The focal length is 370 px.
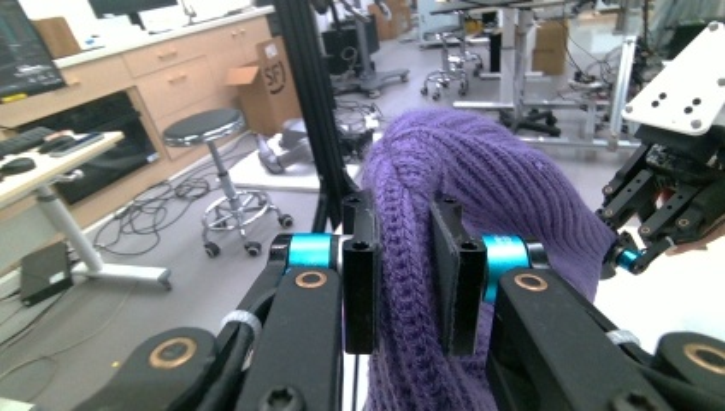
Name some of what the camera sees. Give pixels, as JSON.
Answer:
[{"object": "knit", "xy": [409, 257]}]

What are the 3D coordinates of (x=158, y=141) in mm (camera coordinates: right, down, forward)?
(-1294, -407, 2335)

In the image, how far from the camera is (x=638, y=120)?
0.263m

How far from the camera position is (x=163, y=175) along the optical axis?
238.8 centimetres

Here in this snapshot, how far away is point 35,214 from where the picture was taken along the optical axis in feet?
4.493

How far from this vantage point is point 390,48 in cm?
481.2

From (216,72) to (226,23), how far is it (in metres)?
0.381

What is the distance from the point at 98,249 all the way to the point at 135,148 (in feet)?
2.254

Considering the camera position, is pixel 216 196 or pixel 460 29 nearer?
pixel 216 196

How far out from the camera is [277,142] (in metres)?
2.371

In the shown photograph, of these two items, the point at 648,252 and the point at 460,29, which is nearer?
the point at 648,252

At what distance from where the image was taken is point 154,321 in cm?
134.7

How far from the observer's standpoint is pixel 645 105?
0.260 m

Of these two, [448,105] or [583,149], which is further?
[448,105]

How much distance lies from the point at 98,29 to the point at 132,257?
1569mm

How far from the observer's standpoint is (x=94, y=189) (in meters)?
2.048

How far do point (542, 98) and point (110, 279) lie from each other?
267.1cm

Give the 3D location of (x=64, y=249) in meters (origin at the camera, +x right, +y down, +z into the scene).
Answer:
(-1.448, 0.211, 1.784)
